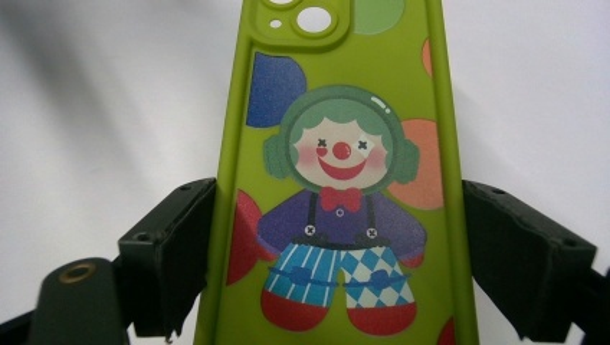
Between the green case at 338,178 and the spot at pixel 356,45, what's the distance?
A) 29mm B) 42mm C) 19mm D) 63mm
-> B
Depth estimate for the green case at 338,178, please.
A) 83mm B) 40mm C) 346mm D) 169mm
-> A
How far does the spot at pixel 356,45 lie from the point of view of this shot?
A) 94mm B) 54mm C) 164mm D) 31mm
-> A
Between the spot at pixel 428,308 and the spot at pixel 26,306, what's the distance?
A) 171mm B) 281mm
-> A
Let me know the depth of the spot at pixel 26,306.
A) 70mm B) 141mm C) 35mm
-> B
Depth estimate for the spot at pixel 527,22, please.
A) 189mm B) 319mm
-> A
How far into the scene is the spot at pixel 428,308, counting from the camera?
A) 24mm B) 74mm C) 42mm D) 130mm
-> B
